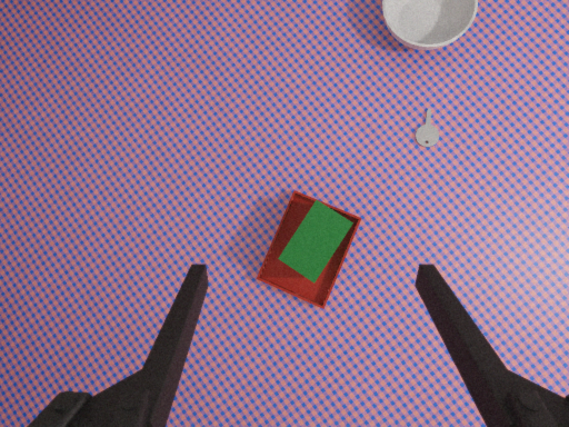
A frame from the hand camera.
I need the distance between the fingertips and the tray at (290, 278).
Distance is 29.7 cm.
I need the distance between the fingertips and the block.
Distance is 24.3 cm.
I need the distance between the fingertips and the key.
Distance is 35.5 cm.
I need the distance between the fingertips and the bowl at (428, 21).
Distance is 43.5 cm.
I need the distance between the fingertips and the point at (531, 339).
Distance is 39.8 cm.
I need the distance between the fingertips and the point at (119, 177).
Distance is 40.1 cm.
